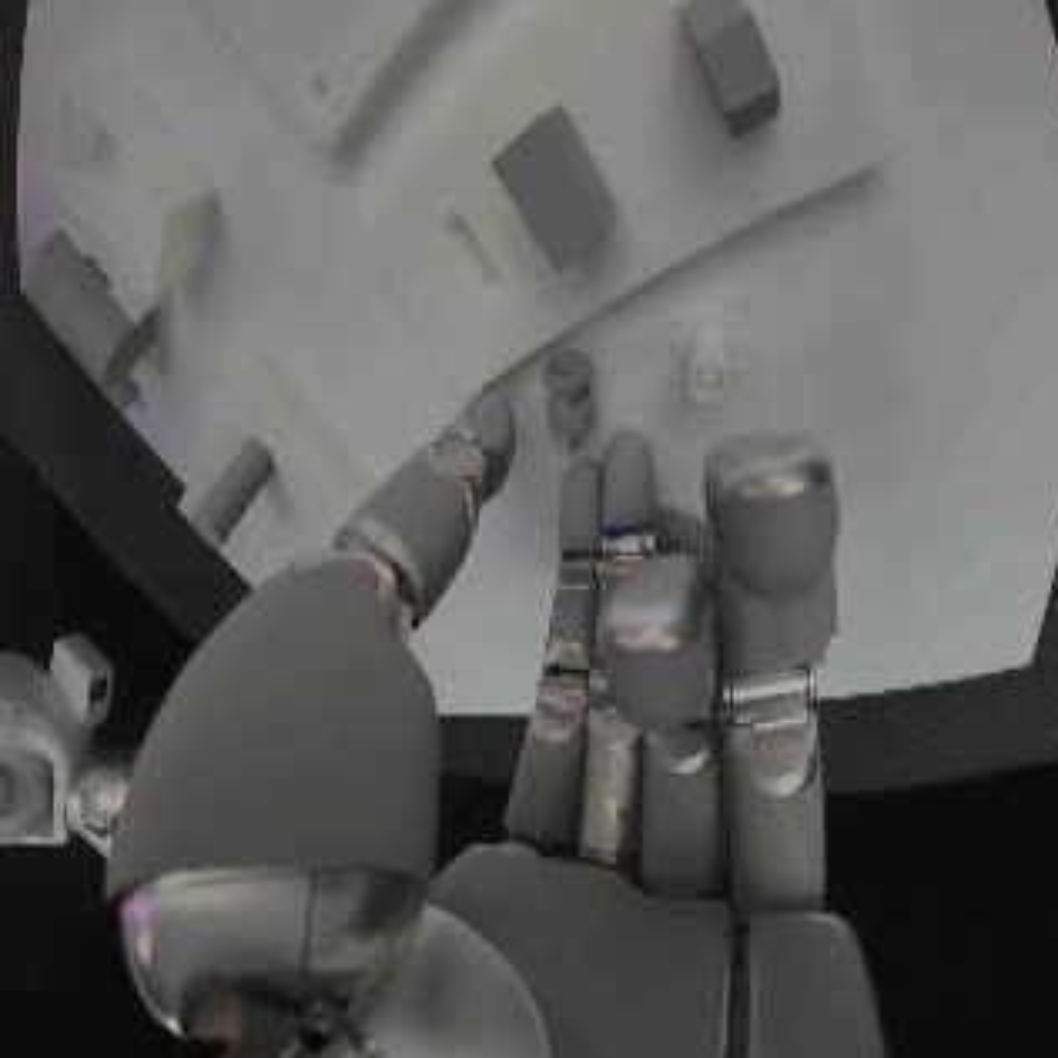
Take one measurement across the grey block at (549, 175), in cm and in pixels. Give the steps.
Actual size ≈ 2.3 cm
Edges: (526, 129), (591, 258)
Size in the image = √((591 - 526)² + (258 - 129)²) = 144 px
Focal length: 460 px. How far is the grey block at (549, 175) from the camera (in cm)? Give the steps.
Distance = focal length · actual size / size in the image = 460 · 2.3 / 144 = 7.3 cm
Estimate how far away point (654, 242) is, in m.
0.08
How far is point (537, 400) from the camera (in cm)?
13.3
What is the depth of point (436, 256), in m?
0.10
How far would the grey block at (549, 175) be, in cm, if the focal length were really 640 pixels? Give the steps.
Distance = focal length · actual size / size in the image = 640 · 2.3 / 144 = 10.2 cm
